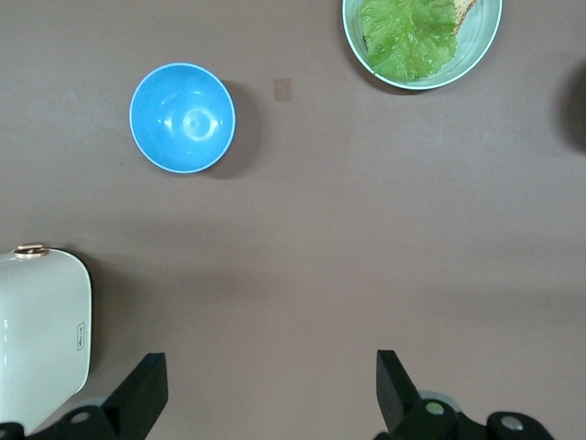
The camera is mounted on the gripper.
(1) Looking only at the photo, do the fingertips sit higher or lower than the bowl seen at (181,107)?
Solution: In the photo, the fingertips appear lower than the bowl seen at (181,107).
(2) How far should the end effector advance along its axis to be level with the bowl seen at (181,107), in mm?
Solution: I'd say 335 mm.
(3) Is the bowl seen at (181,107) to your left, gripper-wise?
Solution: Yes.
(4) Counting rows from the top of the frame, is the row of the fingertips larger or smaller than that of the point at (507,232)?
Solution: The row number is larger for the fingertips.
